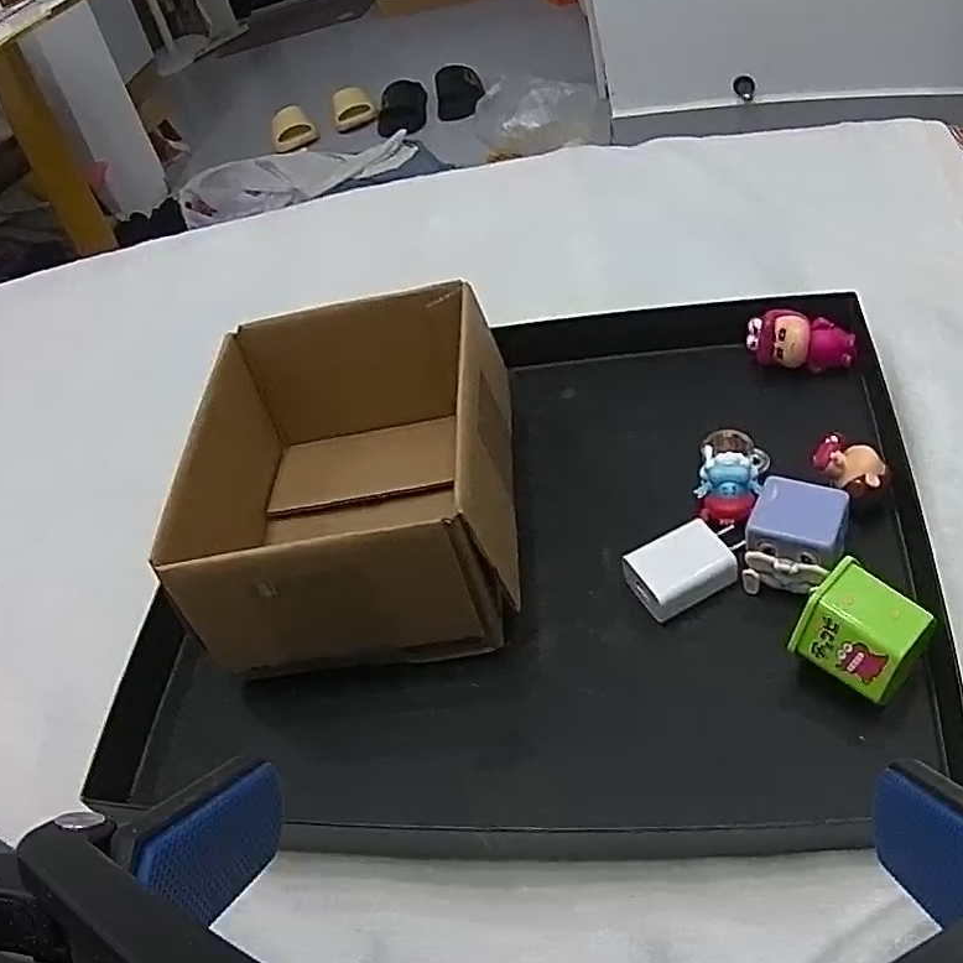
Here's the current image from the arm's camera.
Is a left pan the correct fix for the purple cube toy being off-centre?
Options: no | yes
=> no
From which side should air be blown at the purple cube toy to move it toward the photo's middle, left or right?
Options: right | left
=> right
